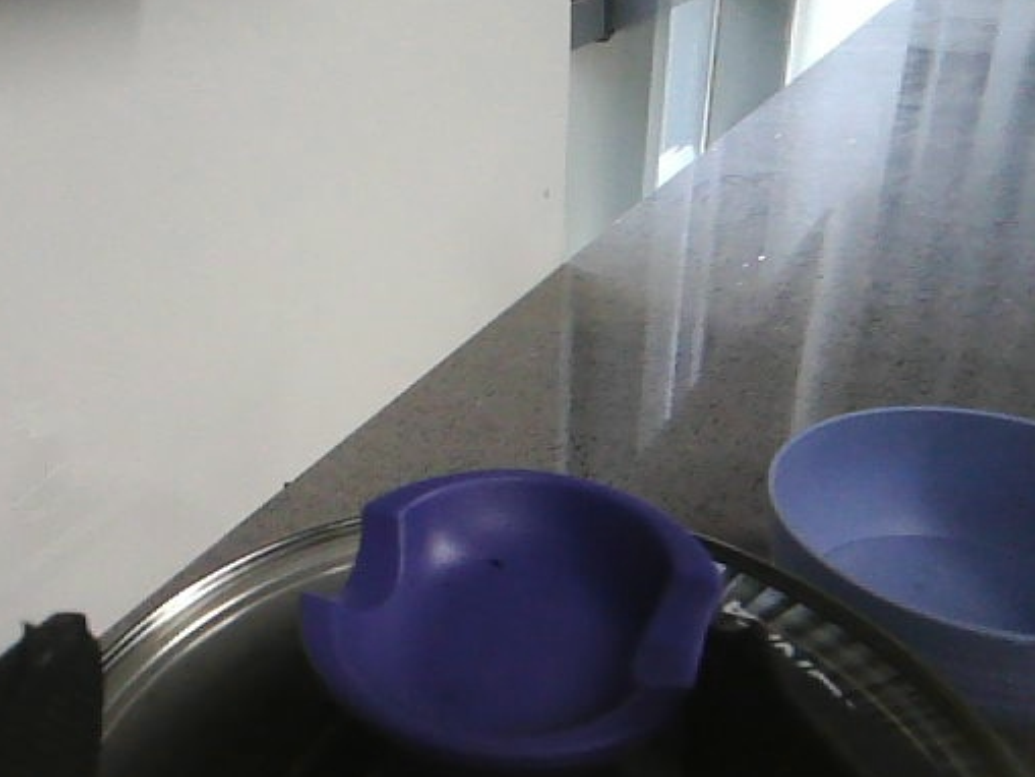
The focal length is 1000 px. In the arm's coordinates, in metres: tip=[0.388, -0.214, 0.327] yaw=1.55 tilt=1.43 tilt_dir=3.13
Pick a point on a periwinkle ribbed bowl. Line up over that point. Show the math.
Periwinkle ribbed bowl: pixel (909, 511)
Going straight down, the gripper lands at: (404, 758)
Offset right in the image ≈ 0.208 m
Offset up in the image ≈ 0.270 m
Image right, in the arm's axes = (cos(yaw), sin(yaw)) = (cos(1.55), sin(1.55)) = (0.021, 1.000)
Image up, in the arm's axes = (-sin(yaw), cos(yaw)) = (-1.000, 0.021)
Move = offset right × image right + offset up × image up = 0.208 × (0.021, 1.000) + 0.270 × (-1.000, 0.021) = (-0.266, 0.214) m
Target = tip + move = (0.388, -0.214) + (-0.266, 0.214) = (0.122, 0.000) m
Distance to move = √((-0.266)² + 0.214²) = 0.341 m
Already lined up (within 0.02 m)? 0.341 ≥ 0.02, so no
